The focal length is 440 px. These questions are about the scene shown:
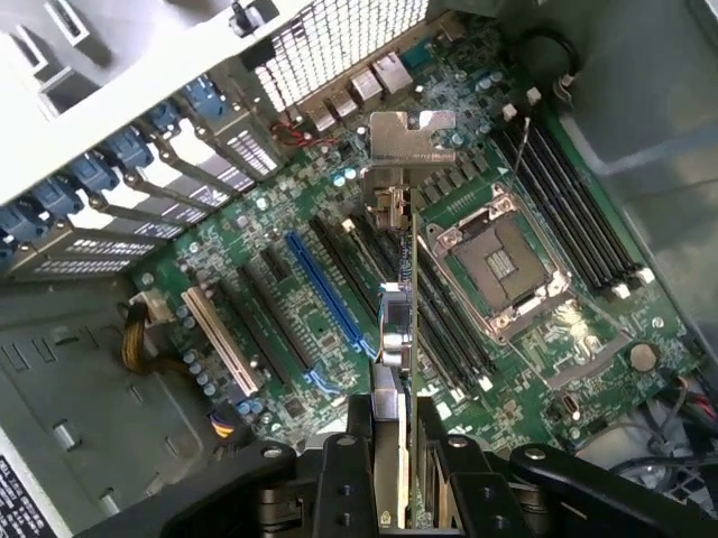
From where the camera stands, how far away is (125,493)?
21.1cm

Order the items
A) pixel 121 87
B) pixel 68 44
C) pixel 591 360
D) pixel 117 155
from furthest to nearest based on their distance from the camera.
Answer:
1. pixel 68 44
2. pixel 591 360
3. pixel 117 155
4. pixel 121 87

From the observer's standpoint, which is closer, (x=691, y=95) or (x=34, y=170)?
(x=34, y=170)

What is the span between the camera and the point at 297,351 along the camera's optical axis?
12.26 inches

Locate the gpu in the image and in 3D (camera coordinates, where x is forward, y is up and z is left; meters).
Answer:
(398, 304), at (0.150, -0.010, -0.014)

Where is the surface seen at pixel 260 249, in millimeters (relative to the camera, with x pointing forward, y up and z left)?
(319, 18, 70)

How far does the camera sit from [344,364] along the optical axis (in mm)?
319

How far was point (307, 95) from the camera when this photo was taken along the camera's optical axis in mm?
279

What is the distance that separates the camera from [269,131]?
26.4cm

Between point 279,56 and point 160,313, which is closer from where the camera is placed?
point 279,56

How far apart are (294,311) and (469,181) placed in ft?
0.513

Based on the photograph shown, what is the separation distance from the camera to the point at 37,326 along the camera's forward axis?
0.223 metres

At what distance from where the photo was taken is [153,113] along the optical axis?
0.197m

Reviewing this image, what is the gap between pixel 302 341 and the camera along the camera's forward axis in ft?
1.048

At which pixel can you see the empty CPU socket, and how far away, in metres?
(499,263), 0.316 metres

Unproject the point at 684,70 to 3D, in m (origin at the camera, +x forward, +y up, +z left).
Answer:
(0.205, 0.096, -0.153)

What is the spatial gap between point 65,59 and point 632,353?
0.469 meters

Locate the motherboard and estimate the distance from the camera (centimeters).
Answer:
(282, 325), 31.0 centimeters

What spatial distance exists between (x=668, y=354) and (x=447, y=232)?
7.27 inches

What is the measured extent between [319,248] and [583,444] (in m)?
0.228
